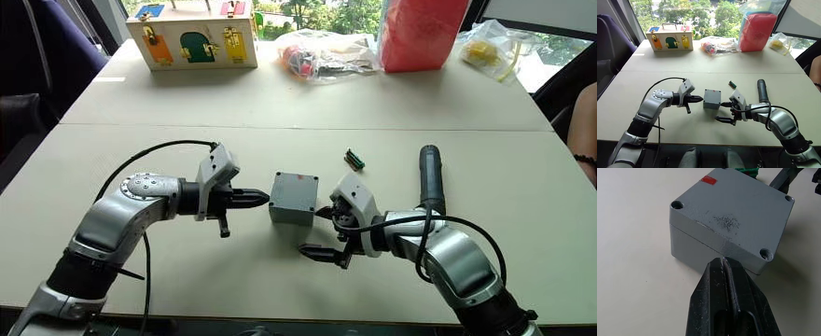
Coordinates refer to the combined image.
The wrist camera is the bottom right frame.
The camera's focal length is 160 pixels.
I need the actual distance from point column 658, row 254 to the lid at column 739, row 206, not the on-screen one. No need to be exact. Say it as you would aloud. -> Three inches.
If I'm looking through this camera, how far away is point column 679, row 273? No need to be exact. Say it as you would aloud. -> Six inches.
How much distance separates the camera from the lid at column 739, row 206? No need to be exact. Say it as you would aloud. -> Four inches.
